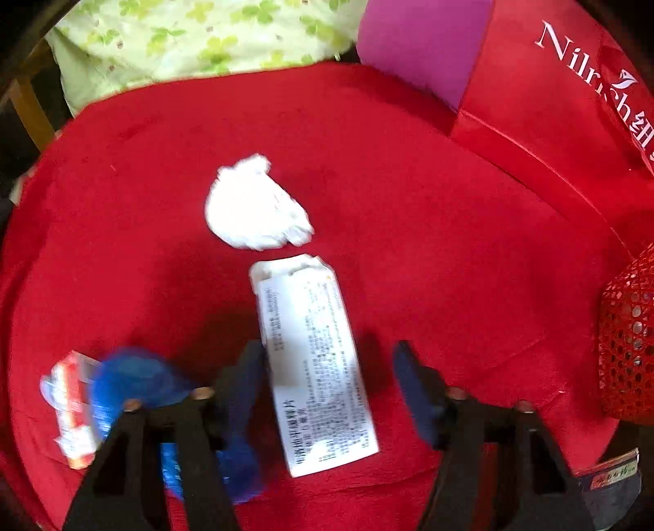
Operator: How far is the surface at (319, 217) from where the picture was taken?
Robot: 166 millimetres.
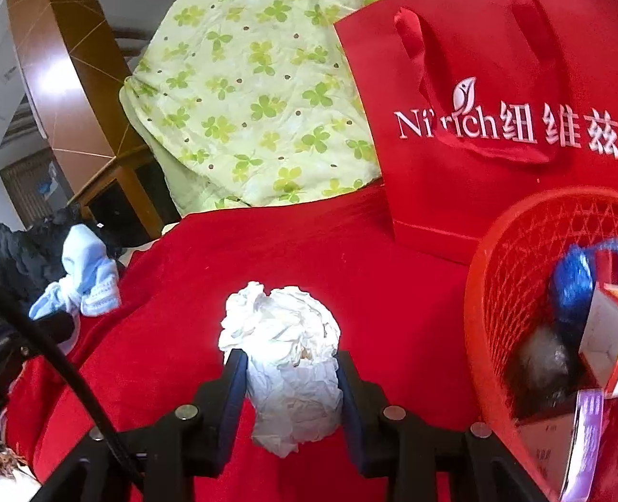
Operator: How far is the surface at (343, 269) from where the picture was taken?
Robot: 437 millimetres.
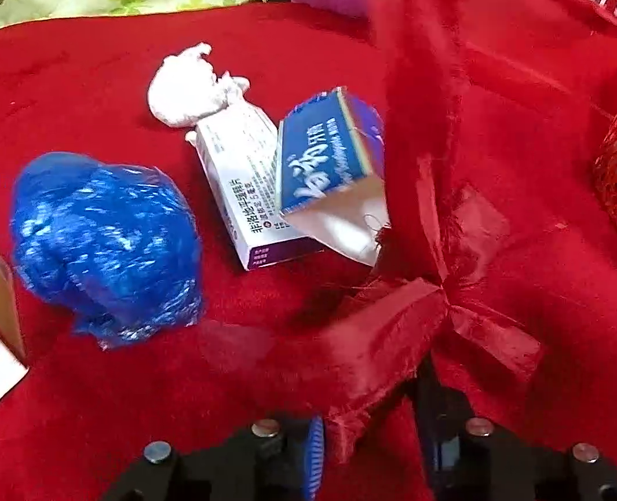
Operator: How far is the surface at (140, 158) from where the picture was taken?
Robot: 203 millimetres.
